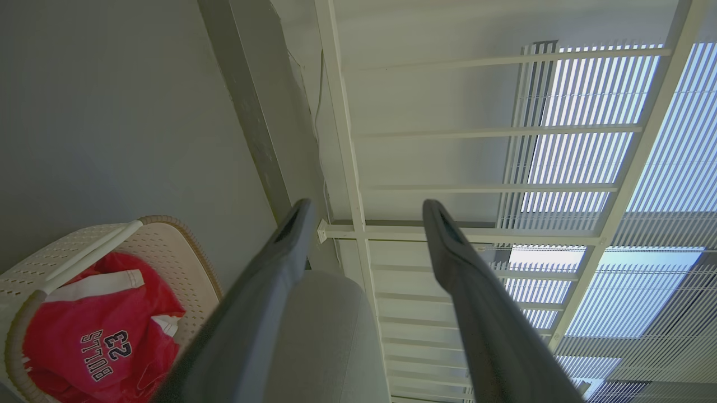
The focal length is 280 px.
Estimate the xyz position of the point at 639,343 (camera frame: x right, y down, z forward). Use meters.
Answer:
(1.351, 0.724, 1.215)

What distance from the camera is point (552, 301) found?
109.7 cm

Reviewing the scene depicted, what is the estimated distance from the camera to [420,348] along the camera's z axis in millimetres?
1408

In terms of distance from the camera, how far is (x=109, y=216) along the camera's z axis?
0.399 metres

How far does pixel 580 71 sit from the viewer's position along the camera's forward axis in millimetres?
724

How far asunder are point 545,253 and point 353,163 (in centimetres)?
79.6

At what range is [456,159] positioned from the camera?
1.022 metres

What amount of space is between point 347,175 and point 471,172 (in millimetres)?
494

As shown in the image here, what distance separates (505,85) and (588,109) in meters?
0.236

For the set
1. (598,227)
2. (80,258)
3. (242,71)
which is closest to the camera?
(80,258)

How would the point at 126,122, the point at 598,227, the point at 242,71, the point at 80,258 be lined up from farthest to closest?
1. the point at 598,227
2. the point at 242,71
3. the point at 126,122
4. the point at 80,258

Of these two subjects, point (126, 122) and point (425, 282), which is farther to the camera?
point (425, 282)

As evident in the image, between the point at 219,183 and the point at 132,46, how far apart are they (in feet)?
0.995

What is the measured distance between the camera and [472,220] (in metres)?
1.104

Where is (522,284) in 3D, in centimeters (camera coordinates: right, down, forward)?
(65.5, 36.2, 107.0)

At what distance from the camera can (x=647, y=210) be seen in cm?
92.0

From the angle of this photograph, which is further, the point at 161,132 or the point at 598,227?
the point at 598,227

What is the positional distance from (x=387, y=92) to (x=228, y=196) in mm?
606

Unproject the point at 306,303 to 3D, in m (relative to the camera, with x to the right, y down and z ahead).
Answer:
(-0.123, 0.266, 0.656)

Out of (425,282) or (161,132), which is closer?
(161,132)

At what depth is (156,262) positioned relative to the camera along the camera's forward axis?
398 millimetres

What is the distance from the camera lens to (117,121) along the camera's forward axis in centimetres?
40.9

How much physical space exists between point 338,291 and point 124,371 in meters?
0.440
